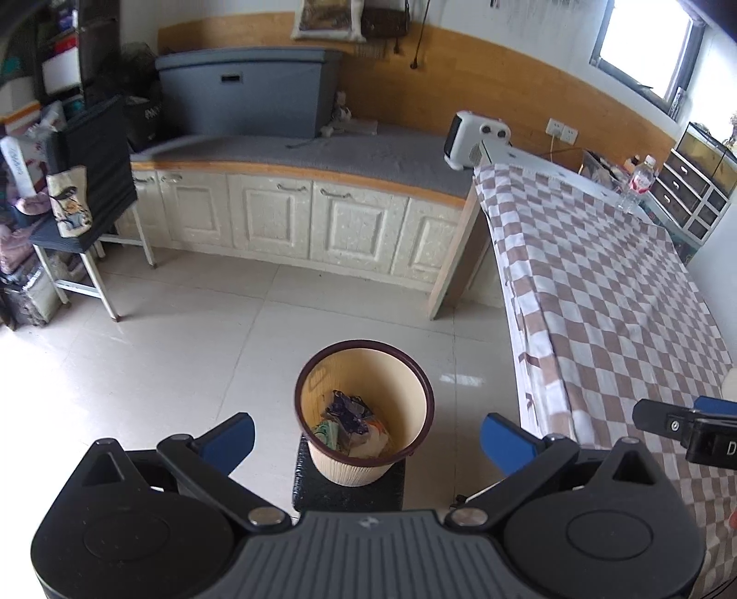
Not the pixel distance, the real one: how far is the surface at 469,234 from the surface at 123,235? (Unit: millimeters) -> 1573 millimetres.
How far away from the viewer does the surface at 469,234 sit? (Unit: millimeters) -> 1083 millimetres.
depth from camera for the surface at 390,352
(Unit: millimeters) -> 654 millimetres.
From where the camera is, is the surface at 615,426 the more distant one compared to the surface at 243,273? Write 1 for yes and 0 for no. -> 0
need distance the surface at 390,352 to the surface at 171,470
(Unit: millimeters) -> 586 millimetres.
